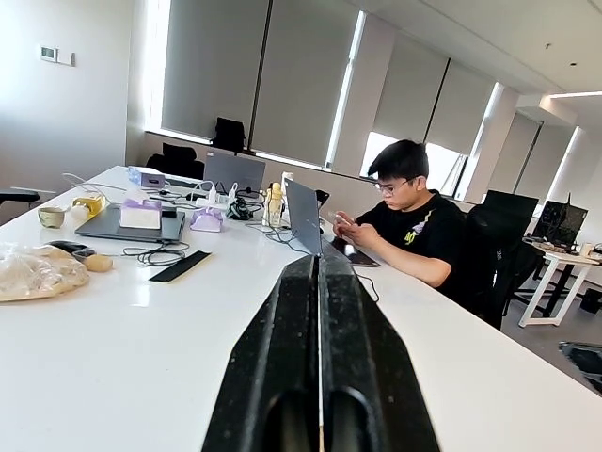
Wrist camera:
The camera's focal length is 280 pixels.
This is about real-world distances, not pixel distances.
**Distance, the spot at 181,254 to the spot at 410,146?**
Around 0.864 m.

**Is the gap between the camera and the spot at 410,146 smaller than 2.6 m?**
Yes

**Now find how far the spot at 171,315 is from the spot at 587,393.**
About 0.806 m, straight-line.

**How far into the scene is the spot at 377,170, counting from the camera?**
Around 1.090 m.

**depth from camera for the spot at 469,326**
Approximately 0.722 m.

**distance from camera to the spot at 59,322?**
I'd estimate 0.422 m.

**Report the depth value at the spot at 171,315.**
Estimated at 0.499 m.

